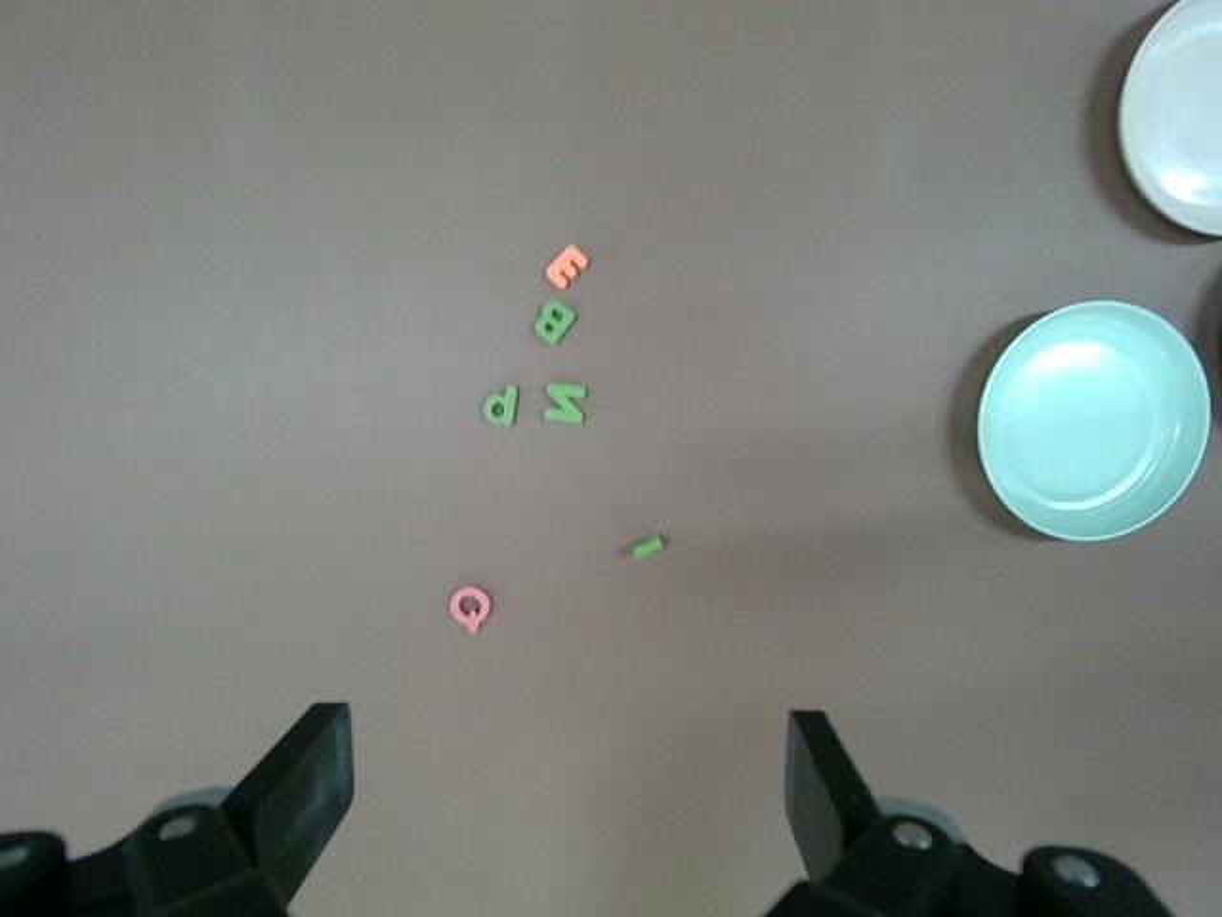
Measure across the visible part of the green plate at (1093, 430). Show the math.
Real size ≈ 19.8 cm
Edge pixels: (1094, 302), (1094, 539)
Size in pixels = 539 − 302 = 237 px
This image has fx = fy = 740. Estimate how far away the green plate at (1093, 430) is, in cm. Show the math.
Depth = focal length × real size / size in pixels = 740 × 19.8 / 237 = 61.8 cm
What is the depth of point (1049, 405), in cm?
62.6
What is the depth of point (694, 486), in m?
0.63
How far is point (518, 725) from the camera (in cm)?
63.8
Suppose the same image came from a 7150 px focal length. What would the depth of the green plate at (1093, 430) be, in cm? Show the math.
Depth = focal length × real size / size in pixels = 7150 × 19.8 / 237 = 597.3 cm
